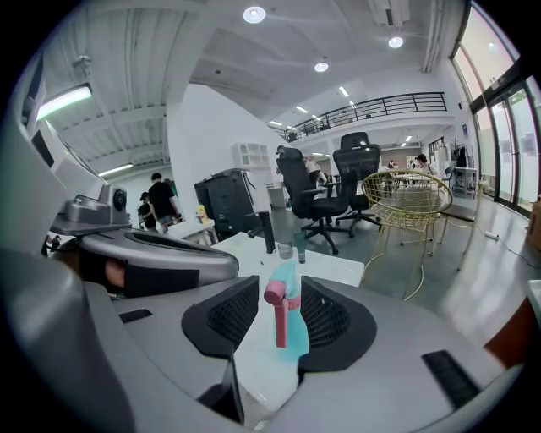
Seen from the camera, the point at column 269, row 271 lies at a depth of 0.4 m.
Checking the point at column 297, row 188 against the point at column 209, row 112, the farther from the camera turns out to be the point at column 209, row 112.
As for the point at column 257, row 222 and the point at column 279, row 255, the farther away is the point at column 257, row 222.
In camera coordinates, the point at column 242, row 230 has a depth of 1.7 m.
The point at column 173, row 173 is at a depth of 1.5 m.
